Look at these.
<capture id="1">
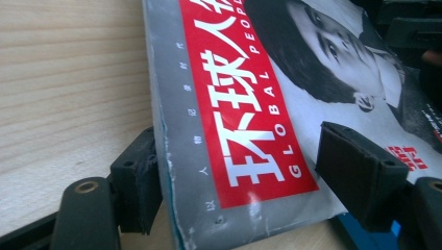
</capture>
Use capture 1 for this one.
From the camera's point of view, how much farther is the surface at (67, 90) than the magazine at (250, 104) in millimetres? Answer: about 28 millimeters
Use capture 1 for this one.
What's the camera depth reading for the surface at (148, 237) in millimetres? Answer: about 102 millimeters
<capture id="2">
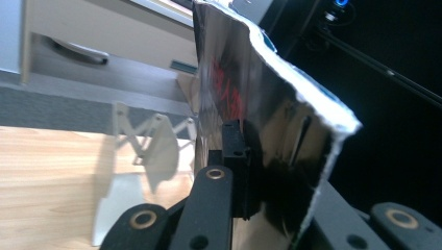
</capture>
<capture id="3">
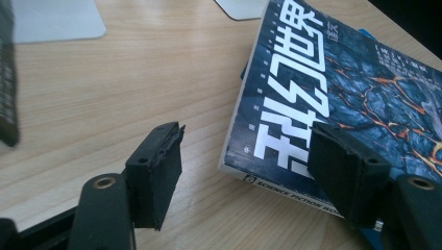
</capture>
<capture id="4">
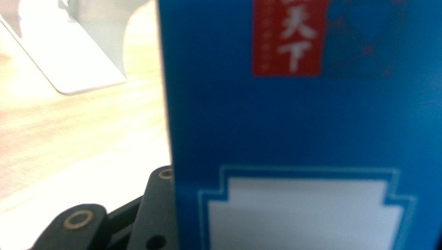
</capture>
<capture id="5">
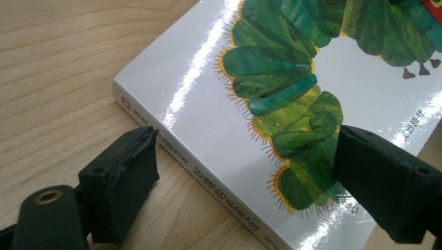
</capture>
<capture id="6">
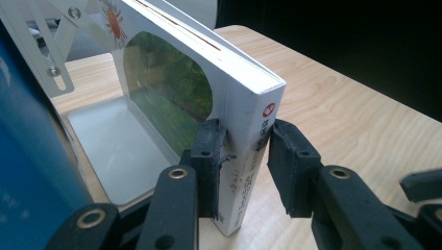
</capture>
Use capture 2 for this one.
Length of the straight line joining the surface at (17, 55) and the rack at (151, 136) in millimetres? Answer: about 1322 millimeters
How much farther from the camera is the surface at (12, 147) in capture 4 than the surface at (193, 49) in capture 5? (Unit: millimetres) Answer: 100 millimeters
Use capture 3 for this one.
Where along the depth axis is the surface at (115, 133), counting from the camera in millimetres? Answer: about 142 millimeters
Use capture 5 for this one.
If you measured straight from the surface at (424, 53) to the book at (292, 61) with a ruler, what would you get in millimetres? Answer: about 84 millimeters
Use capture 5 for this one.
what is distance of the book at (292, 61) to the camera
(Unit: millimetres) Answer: about 104 millimeters
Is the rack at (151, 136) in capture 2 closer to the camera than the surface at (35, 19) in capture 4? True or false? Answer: false
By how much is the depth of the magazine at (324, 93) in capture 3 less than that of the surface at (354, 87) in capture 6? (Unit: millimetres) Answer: 193 millimeters
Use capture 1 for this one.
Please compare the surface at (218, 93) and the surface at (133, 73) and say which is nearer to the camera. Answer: the surface at (218, 93)
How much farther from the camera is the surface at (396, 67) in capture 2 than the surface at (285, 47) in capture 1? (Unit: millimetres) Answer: 1001 millimeters
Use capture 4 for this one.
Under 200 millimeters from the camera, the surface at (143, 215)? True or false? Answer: true
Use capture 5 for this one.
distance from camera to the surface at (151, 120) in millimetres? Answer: about 90 millimeters
